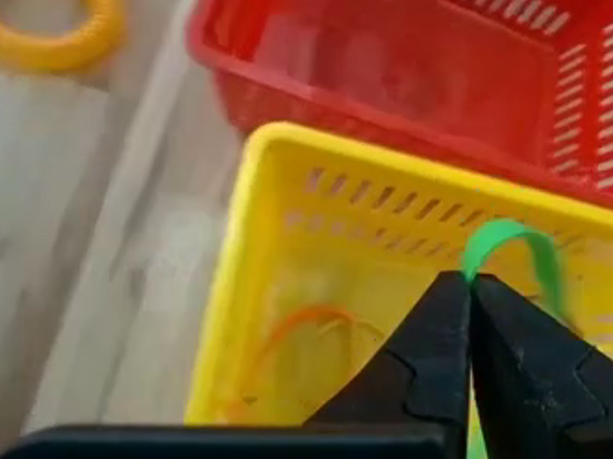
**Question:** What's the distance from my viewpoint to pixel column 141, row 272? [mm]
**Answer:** 194 mm.

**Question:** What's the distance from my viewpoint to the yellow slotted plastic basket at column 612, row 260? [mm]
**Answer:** 189 mm.

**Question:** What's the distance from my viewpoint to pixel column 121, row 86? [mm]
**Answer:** 209 mm.

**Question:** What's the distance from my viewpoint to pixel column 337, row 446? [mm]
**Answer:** 35 mm.

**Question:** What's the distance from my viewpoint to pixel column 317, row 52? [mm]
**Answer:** 228 mm.

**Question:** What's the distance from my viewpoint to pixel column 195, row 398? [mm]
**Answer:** 133 mm.

